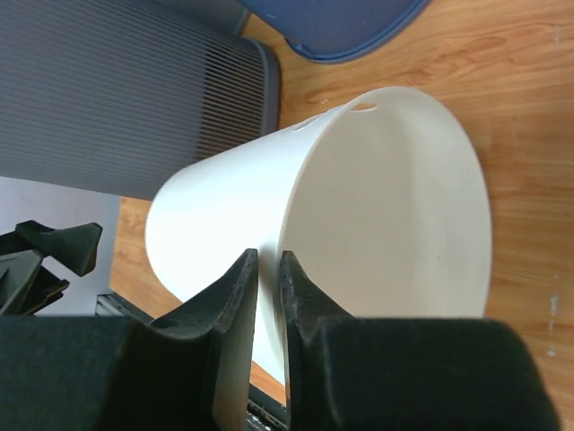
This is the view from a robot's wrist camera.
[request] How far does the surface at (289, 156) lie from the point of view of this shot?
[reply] Somewhere near 150 mm.
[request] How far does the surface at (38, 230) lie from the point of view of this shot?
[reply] Somewhere near 412 mm.
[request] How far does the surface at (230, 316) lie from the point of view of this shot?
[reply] Somewhere near 80 mm.
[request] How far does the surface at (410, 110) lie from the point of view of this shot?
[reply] Somewhere near 191 mm.
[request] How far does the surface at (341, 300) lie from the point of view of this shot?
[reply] Somewhere near 222 mm.
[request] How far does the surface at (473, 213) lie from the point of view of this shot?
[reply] Somewhere near 226 mm.
